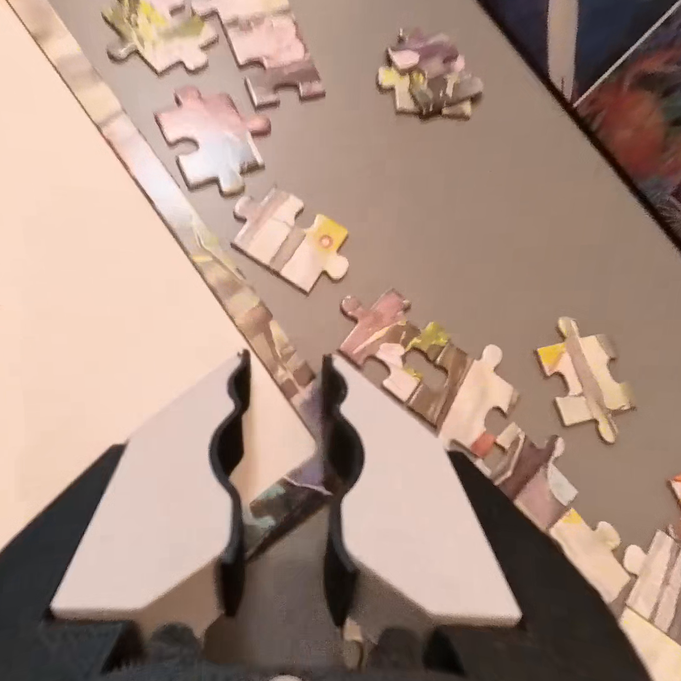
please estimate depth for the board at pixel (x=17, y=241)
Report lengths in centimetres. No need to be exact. 15
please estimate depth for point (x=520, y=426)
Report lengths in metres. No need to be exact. 0.17
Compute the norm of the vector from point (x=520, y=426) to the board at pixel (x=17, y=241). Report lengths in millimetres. 192
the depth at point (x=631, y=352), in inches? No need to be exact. 8
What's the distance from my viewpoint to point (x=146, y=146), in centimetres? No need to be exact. 17
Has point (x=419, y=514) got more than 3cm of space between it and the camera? yes
